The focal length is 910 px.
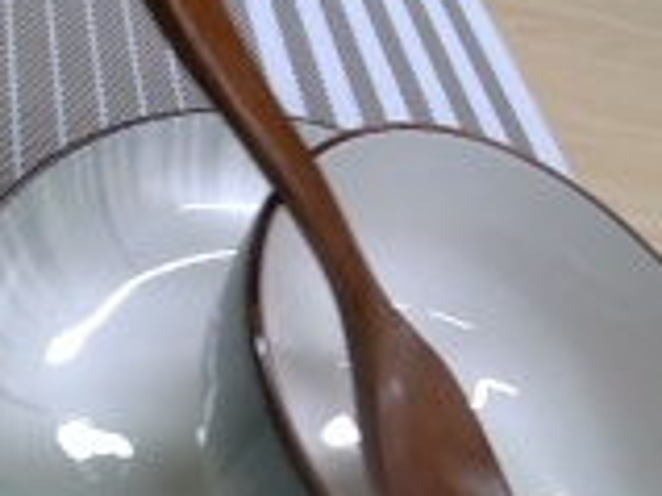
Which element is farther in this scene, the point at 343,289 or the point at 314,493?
the point at 343,289

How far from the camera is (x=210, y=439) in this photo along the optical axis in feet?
0.483

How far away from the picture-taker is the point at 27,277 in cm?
19.0

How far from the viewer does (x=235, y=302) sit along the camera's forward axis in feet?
0.471

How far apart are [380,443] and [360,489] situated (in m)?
0.013

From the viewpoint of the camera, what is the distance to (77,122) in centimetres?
25.0

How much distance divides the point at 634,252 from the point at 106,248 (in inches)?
4.74

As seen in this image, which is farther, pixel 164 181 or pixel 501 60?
pixel 501 60

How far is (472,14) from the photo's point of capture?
0.403 metres

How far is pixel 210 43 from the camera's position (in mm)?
140

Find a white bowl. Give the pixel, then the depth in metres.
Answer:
[651, 393], 0.203 metres

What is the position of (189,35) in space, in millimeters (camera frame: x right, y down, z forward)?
(-22, -33, 137)

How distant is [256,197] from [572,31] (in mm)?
260

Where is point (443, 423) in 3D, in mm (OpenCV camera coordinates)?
(23, 36, 191)

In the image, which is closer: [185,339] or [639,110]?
[185,339]

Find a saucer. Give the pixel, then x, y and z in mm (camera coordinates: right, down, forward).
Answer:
[110, 331], at (-51, 19, 206)

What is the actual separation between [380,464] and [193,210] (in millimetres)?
88

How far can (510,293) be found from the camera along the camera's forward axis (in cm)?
20.9

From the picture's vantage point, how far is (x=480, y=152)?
19.7cm
